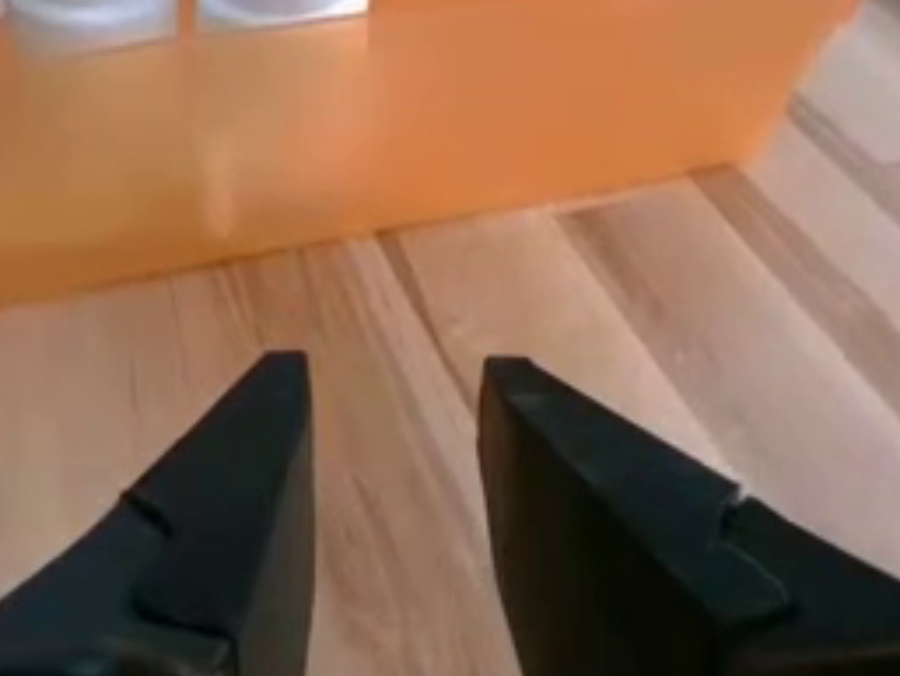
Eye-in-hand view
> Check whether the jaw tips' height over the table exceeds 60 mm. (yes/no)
yes
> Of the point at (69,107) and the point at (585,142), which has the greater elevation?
the point at (69,107)
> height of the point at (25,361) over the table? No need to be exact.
0 mm
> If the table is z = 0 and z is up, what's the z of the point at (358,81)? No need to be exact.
51 mm
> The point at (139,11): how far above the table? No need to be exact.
50 mm
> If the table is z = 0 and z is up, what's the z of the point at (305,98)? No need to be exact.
49 mm
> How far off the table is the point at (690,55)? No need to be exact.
45 mm
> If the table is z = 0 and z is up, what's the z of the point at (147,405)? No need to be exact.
0 mm
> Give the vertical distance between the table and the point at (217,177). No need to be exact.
30 mm
